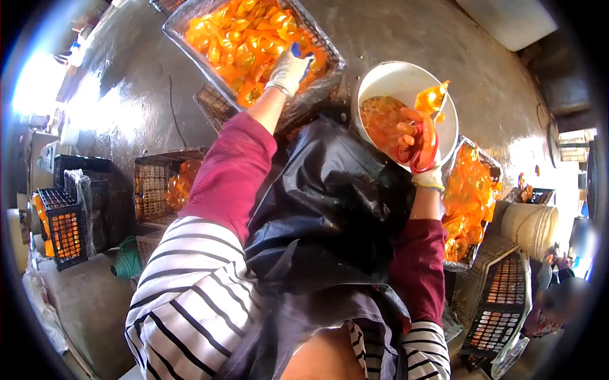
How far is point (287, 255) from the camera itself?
0.668 ft

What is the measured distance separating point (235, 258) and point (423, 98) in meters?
0.396

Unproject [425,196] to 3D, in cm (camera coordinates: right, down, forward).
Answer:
(22.2, 2.2, 31.4)

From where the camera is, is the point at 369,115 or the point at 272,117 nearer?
the point at 272,117

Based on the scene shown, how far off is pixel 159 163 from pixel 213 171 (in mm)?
855

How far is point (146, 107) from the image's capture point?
839 mm

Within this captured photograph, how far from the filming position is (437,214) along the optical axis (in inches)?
12.17

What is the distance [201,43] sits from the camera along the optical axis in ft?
1.193

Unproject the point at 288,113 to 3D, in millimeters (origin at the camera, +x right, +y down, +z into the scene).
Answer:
(-46, -185, 482)

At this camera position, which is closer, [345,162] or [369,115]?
[345,162]

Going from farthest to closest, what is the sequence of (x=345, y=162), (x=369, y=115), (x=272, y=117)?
(x=369, y=115), (x=345, y=162), (x=272, y=117)

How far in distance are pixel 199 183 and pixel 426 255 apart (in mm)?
362

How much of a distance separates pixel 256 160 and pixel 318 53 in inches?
16.22

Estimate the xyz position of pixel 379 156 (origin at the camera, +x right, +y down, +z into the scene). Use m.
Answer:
(0.158, -0.062, 0.393)

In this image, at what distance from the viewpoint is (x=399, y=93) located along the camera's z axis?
1.832 ft

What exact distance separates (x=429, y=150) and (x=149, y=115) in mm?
1336

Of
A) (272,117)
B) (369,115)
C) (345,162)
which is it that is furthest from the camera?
(369,115)

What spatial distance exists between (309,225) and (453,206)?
1.693ft

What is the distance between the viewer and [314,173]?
364 mm

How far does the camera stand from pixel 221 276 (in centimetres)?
14.0

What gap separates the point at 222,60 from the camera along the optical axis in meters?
0.422

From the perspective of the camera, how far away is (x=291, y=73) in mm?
338
